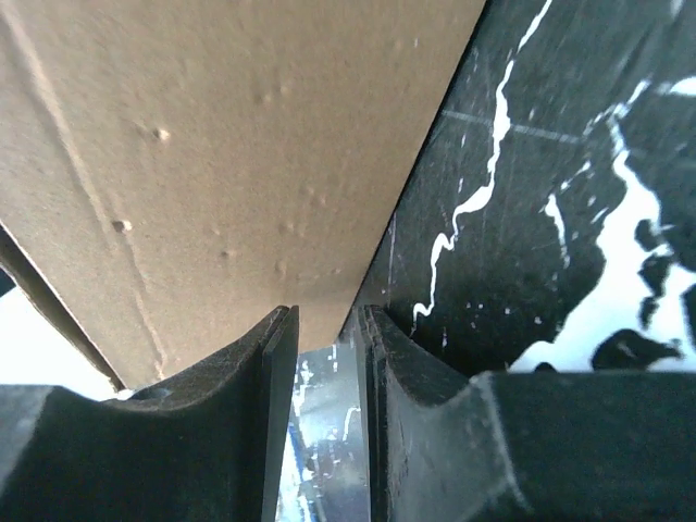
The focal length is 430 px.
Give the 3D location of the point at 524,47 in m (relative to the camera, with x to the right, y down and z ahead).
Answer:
(0.029, -0.036, 0.071)

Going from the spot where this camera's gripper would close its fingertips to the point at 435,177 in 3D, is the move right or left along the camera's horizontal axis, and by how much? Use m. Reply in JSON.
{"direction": "right", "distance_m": 0.029}

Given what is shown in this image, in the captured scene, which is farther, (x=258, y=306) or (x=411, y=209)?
(x=258, y=306)

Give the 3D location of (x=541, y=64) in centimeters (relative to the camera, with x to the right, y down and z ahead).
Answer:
(3.1, -3.2, 6.8)

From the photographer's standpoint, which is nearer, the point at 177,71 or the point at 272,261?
the point at 177,71

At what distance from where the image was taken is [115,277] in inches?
4.28

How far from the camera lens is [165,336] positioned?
14.3 centimetres

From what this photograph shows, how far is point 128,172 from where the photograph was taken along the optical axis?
8.3 centimetres

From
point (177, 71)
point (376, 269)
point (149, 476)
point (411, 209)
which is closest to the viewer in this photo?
point (149, 476)

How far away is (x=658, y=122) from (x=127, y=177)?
88 mm

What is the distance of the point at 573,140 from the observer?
6.5 centimetres

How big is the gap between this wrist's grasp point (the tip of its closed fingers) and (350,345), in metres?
0.04

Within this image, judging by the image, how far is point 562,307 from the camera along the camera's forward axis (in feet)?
0.24

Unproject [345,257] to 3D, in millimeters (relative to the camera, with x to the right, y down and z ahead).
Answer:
(-1, -3, 139)

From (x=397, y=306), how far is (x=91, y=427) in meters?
0.11

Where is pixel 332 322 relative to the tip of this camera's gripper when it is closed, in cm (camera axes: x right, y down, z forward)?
(0.1, 0.8, 3.7)

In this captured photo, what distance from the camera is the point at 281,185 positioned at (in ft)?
0.33

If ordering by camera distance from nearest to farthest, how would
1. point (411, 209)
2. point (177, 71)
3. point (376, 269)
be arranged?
1. point (177, 71)
2. point (411, 209)
3. point (376, 269)

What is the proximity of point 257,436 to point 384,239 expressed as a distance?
0.246ft

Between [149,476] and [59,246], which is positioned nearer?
[149,476]

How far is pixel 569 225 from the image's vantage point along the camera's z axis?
0.223 ft

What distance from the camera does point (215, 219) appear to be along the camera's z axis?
10.3 centimetres

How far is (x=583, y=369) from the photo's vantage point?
7.0cm

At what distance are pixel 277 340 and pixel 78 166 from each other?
0.06m

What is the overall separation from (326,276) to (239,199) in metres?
0.05

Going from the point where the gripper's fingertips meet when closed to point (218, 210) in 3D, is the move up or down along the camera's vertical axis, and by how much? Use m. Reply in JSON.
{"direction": "up", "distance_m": 0.030}
